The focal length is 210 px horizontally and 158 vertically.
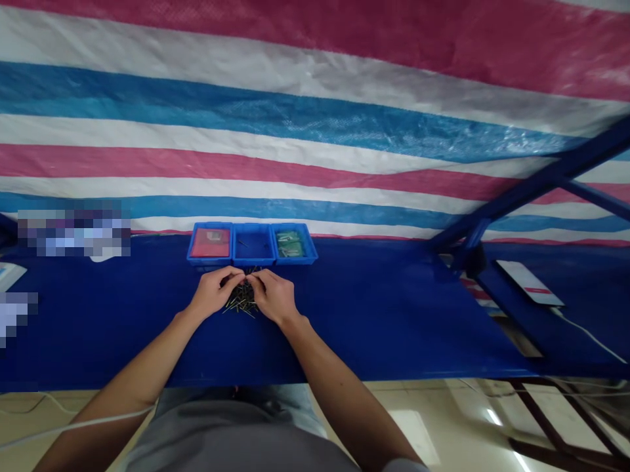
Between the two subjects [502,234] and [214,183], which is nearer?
[214,183]

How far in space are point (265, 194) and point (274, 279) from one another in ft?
0.866

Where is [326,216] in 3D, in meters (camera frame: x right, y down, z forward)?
(0.025, -0.067, 0.575)

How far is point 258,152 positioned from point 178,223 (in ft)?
1.017

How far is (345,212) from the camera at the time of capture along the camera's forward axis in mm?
570

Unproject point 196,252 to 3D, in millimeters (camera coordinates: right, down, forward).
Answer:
(-257, 49, 399)

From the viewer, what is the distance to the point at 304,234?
1.813 ft

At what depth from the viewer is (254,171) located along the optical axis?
1.365ft

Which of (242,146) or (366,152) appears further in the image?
(366,152)

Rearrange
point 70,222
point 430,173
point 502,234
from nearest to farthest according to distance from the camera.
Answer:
point 70,222, point 430,173, point 502,234

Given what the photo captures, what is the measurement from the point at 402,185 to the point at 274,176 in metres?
0.289

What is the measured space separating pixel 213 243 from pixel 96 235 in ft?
0.811

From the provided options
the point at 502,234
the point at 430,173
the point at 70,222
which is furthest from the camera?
the point at 502,234

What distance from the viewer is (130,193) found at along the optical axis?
1.166 ft

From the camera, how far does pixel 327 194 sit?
511mm

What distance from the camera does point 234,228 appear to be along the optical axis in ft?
1.601

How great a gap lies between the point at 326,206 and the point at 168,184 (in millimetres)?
380

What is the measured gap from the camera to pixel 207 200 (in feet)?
1.438

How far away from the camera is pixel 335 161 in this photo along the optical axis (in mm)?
411

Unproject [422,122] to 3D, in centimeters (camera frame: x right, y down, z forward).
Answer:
(16.2, -23.7, 38.1)

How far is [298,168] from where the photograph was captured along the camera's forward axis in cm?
41.7

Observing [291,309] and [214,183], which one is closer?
[291,309]

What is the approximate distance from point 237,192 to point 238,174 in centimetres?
5.3
